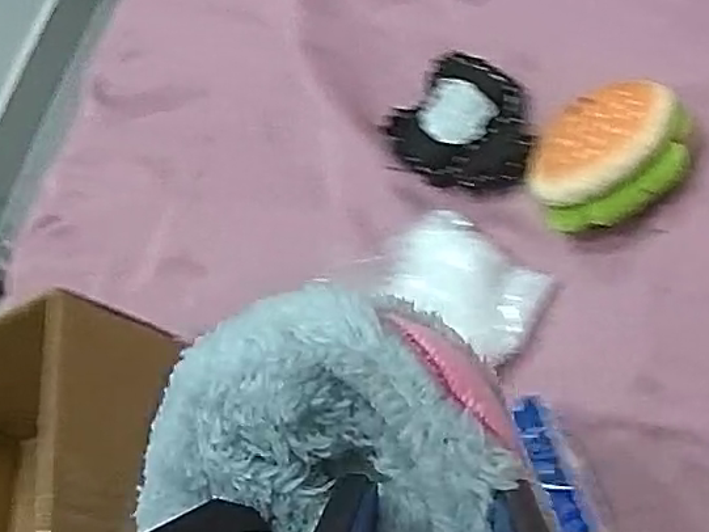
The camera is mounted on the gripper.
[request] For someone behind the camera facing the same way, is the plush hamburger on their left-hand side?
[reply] no
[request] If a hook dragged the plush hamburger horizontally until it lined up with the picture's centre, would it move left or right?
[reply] left
